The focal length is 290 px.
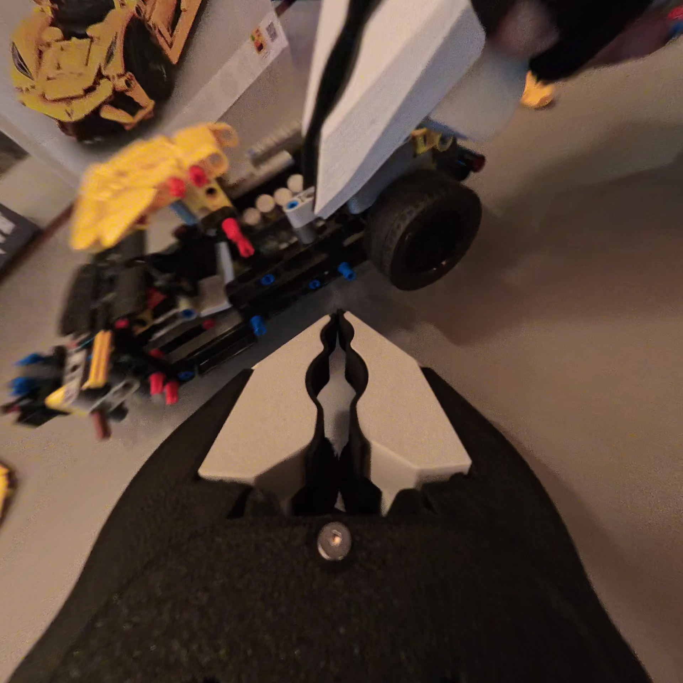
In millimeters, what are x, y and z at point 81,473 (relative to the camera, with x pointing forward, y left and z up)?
(176, 159, -81)

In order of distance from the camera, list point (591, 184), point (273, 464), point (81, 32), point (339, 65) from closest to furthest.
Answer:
point (273, 464), point (339, 65), point (591, 184), point (81, 32)

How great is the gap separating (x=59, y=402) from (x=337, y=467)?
12.5cm

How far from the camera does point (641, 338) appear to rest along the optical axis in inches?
5.42

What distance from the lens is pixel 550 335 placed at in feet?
0.48

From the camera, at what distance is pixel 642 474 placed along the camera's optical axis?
12.0cm

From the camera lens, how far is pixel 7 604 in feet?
0.51

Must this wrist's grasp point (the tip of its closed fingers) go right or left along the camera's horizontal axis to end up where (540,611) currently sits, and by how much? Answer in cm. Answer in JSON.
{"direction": "right", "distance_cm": 2.9}

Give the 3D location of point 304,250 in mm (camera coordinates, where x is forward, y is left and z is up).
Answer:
(124, 16, 39)

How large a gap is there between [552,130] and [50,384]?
326 millimetres

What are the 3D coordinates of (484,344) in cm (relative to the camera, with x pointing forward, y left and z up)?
(15.3, -7.6, -0.2)

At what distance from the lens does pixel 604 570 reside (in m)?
0.11

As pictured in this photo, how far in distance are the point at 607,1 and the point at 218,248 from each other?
131 mm

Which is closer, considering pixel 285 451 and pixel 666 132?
pixel 285 451

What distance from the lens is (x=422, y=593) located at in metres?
0.04

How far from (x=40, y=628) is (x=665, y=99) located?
0.47 m

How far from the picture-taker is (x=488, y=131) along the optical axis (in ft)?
0.32

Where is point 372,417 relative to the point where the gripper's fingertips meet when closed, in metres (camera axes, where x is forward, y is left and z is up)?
(-0.075, -0.009, -0.035)

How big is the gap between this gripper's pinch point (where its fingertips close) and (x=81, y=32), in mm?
277

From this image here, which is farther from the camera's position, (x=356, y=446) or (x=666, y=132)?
(x=666, y=132)

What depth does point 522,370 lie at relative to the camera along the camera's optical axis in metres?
0.14

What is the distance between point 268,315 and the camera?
0.14 metres

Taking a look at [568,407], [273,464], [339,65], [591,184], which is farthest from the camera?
[591,184]

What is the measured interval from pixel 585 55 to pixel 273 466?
13.4 cm

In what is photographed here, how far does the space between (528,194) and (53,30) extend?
0.33 m

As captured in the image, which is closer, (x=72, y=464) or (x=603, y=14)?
(x=603, y=14)

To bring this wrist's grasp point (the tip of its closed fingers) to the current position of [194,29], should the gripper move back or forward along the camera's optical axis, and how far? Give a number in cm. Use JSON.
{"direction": "forward", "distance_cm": 9.9}
